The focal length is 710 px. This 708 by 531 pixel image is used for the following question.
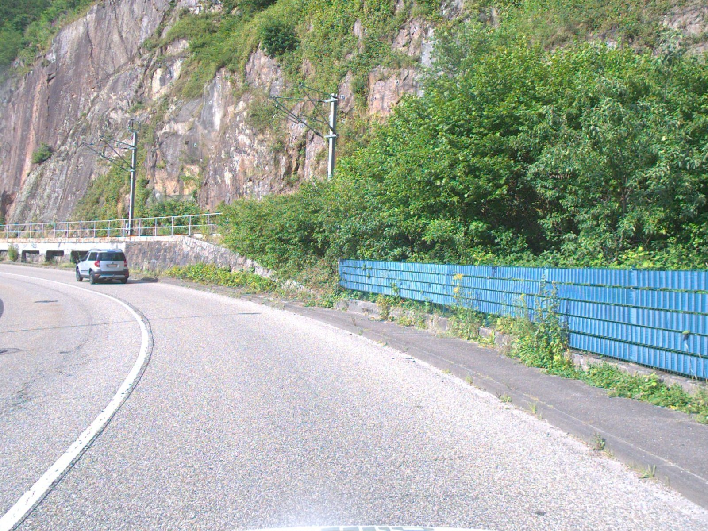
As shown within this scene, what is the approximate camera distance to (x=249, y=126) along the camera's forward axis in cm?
4677

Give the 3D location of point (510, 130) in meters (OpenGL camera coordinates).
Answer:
(3.53, 2.89, -16.14)

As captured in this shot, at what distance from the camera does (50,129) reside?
2954 inches

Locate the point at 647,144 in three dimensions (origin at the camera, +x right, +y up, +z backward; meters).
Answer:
(4.81, 1.89, -11.79)

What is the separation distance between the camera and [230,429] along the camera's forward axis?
6.76m

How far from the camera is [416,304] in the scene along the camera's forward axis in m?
16.3

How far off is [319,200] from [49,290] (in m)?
14.2

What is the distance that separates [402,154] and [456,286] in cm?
453

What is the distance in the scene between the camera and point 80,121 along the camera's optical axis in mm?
72352

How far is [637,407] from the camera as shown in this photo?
23.2ft

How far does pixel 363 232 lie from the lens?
66.1 feet

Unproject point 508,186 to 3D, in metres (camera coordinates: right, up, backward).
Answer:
(3.67, 1.80, -17.05)

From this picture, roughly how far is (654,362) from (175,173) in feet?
165

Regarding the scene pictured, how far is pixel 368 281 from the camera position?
19.0 meters

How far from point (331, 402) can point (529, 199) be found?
11820 millimetres

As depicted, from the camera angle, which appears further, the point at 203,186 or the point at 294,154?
the point at 203,186

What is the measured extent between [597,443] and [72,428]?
481 centimetres

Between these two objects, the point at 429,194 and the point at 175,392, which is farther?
the point at 429,194

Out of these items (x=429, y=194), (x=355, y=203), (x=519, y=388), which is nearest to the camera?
(x=519, y=388)

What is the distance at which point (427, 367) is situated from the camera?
1033 cm

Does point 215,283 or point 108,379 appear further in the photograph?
point 215,283

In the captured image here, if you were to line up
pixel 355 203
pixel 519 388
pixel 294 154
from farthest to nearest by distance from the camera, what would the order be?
pixel 294 154, pixel 355 203, pixel 519 388

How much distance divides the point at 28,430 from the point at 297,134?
38245mm
